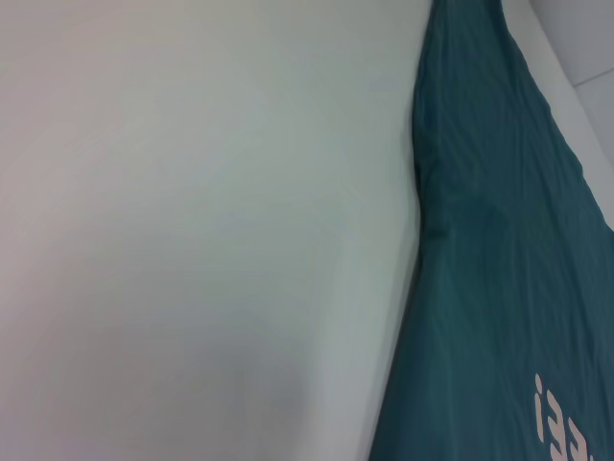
If you measured from the camera, would the spot at pixel x=495, y=336 or the spot at pixel x=591, y=145 be closer?
Answer:
The spot at pixel x=495, y=336.
Need the farther of the spot at pixel x=439, y=412 and the spot at pixel x=135, y=47 from the camera.
Answer:
The spot at pixel x=439, y=412.
Which is the closer of the two, the spot at pixel x=311, y=240 or the spot at pixel x=178, y=104?
Answer:
The spot at pixel x=178, y=104.
What's the z-distance of the spot at pixel x=49, y=424 from the camera? Roughly is fine.
Answer:
13 centimeters.
